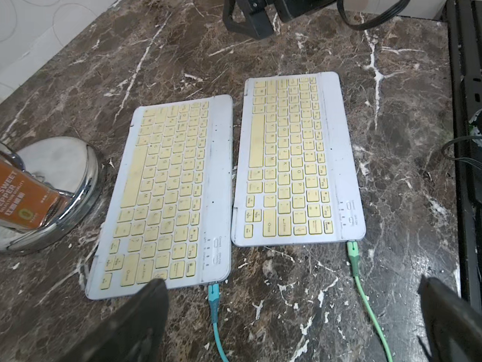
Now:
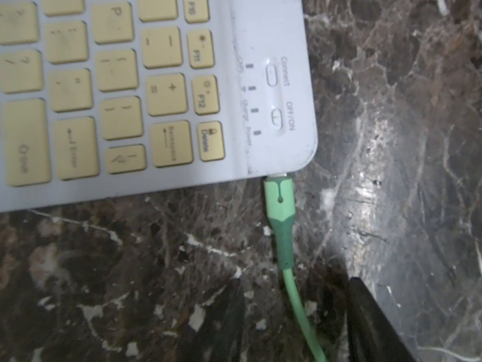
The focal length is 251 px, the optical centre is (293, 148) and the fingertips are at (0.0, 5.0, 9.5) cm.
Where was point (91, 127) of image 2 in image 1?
[290, 219]
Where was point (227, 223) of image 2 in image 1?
[332, 258]
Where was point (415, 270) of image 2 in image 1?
[410, 287]
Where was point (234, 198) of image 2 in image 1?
[335, 249]
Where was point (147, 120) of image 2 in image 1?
[307, 218]
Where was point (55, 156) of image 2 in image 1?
[278, 227]
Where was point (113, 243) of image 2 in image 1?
[291, 261]
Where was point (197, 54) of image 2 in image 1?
[324, 198]
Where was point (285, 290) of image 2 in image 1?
[356, 288]
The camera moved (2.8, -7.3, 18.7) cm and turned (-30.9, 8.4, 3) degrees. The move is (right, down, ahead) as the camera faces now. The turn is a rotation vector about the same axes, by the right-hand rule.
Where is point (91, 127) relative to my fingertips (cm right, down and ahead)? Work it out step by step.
In image 1: (290, 219)
Lens distortion: small
Corrected for the turn = (290, 219) rotated by (30.9, -8.4, -3) degrees = (252, 81)
Shift in x = 252 − 91 = 161 px
Pixels from centre = 252 − 293 = -41 px
Depth = (focal length × move right − pixels from centre × move ahead) / shift = (251 × 2.8 − (-41) × 18.7) / 161 = (702.8 − (-766.7)) / 161 = 1469.5 / 161 = 9.1 cm
Right of the camera = (x − centre x) × depth / focal length = (91 − 293) × 9.1 / 251 = -7.3 cm
Down from the camera = (y − centre y) × depth / focal length = (127 − 148) × 9.1 / 251 = -0.8 cm
Offset = (right, down, depth) − fingertips = (-7.3, -0.8, 9.1) − (0.0, 5.0, 9.5) = (-7.3, -5.8, -0.4) cm
Between the fingers? no
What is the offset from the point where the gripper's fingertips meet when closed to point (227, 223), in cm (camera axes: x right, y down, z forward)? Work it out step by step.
In image 1: (332, 258)
Lens distortion: small, but non-square pixels can throw off triangulation
Estimated depth ≈ 9.9 cm
Right of the camera ≈ -2.6 cm
Down from the camera ≈ 2.8 cm
Offset = (right, down, depth) − fingertips = (-2.6, 2.8, 9.9) − (0.0, 5.0, 9.5) = (-2.6, -2.2, 0.4) cm
Between the fingers? no
